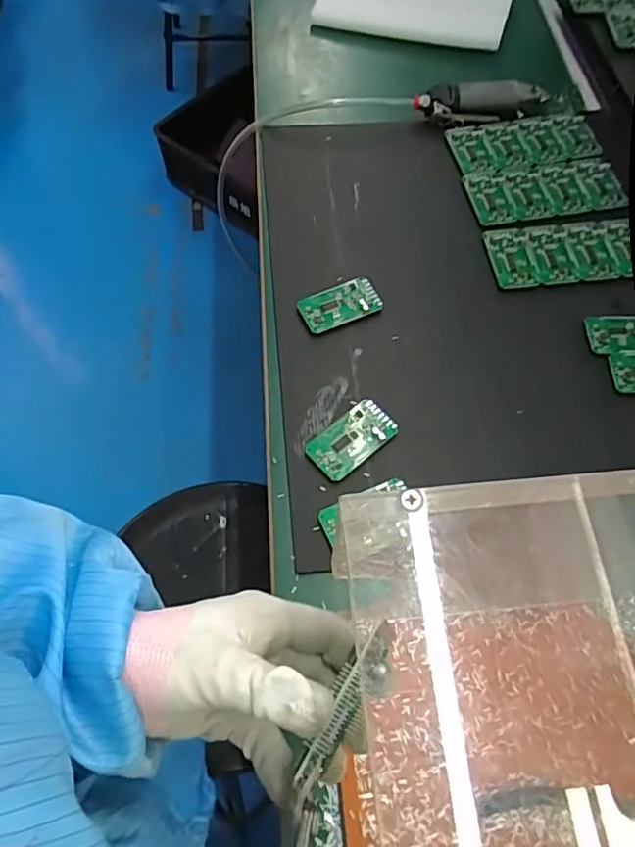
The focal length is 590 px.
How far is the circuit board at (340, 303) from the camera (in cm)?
54.9
